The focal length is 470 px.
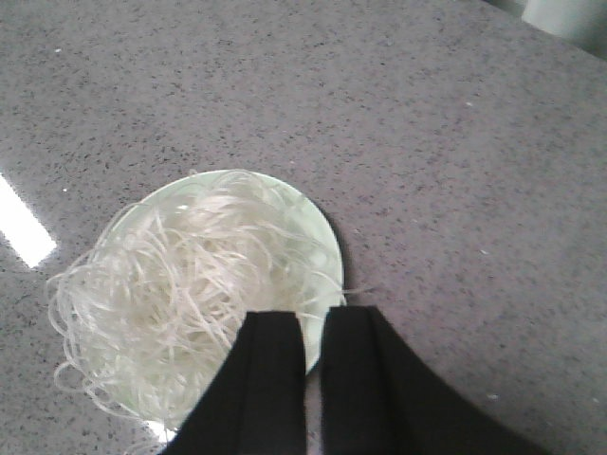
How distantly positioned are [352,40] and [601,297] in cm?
28.5

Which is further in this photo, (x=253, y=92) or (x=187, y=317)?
(x=253, y=92)

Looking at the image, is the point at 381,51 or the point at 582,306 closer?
the point at 582,306

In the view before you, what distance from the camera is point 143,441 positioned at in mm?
308

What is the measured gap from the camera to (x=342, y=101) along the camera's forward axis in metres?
0.398

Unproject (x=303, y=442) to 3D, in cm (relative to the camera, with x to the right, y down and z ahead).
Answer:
(0.0, 3.5, 7.3)

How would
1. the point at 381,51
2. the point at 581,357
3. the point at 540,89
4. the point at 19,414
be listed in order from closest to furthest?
the point at 581,357
the point at 19,414
the point at 540,89
the point at 381,51

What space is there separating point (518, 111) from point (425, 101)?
0.072m

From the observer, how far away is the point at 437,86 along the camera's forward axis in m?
0.394

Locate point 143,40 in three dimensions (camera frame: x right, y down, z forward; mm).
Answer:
(-153, -172, 458)

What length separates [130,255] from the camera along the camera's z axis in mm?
282

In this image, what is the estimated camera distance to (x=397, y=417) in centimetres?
7.3

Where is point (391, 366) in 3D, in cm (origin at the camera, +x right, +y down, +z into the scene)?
(1.6, 2.6, 8.2)

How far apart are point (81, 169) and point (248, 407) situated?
1.250 ft

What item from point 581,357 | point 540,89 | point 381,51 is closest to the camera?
point 581,357

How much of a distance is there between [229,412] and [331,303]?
0.239 m

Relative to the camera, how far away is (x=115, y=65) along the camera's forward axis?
44.8 centimetres

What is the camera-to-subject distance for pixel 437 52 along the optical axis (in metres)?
0.408

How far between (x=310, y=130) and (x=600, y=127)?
0.224 m

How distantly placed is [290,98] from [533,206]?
0.695 ft

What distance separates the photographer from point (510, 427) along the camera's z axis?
284mm

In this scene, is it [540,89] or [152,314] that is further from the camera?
[540,89]

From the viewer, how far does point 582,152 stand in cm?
35.4
